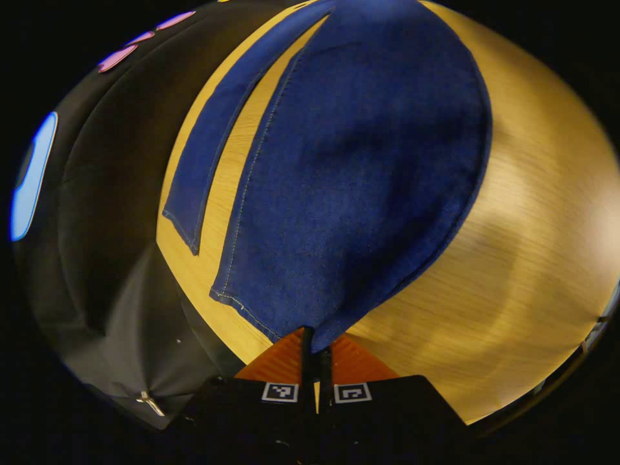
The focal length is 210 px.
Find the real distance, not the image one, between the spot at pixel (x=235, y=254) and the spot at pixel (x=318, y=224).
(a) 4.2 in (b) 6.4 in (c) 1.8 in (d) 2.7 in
a
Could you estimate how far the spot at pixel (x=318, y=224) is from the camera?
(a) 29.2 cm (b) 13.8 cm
b
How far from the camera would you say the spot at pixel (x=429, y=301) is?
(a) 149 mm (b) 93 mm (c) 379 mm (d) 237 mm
b
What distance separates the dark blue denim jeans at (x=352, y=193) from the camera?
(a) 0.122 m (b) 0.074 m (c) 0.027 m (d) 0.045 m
a
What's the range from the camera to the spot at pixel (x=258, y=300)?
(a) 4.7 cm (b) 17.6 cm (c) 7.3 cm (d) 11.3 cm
b
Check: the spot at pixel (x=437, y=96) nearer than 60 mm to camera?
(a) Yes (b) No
b
